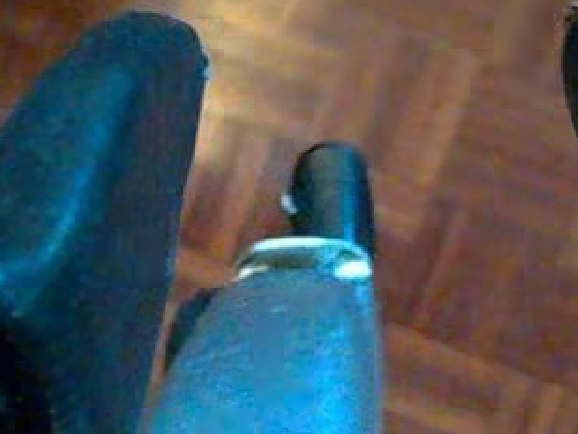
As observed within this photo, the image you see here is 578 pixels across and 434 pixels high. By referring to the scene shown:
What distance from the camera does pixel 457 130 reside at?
2.118 ft

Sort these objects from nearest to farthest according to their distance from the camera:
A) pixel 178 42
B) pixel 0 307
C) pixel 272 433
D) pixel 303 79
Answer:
1. pixel 0 307
2. pixel 178 42
3. pixel 272 433
4. pixel 303 79

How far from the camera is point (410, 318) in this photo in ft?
2.226

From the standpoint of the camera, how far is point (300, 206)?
2.046 ft

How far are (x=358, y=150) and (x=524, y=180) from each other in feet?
0.489

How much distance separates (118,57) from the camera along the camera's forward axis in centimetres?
7.5

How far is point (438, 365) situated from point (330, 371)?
499 mm

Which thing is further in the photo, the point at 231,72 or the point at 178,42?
the point at 231,72

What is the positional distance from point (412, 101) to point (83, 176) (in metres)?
0.605

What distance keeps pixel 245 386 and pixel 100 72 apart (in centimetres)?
13.8

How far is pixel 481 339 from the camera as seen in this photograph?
26.47 inches

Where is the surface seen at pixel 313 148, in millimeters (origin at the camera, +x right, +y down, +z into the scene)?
(20, -60, 655)

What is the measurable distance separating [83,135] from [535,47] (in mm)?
623

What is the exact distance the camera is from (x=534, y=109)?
2.082 feet

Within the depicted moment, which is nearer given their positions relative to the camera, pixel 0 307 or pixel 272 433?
pixel 0 307

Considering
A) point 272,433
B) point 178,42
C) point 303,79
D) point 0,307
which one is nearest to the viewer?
point 0,307

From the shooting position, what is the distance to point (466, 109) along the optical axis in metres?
0.642

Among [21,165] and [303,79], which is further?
[303,79]

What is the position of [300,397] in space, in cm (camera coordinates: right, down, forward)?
(0.3, 4.4, 19.1)

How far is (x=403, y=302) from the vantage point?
0.677m

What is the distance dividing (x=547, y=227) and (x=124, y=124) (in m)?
0.631

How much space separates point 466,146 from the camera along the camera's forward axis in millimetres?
647

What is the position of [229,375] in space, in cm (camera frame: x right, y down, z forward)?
(-1.6, 4.1, 20.4)
